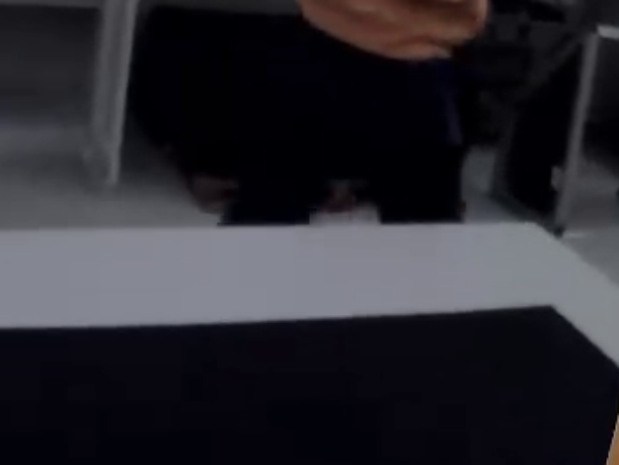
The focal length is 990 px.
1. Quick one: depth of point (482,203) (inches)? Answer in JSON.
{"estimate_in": 150.6}
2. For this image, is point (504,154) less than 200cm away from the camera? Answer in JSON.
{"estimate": false}
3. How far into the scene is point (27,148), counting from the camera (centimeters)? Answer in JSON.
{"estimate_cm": 360.0}
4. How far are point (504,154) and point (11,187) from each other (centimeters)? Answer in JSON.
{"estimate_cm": 190.9}
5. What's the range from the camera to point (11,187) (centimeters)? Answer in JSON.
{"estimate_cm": 323.4}
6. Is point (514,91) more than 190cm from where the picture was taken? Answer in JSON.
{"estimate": true}
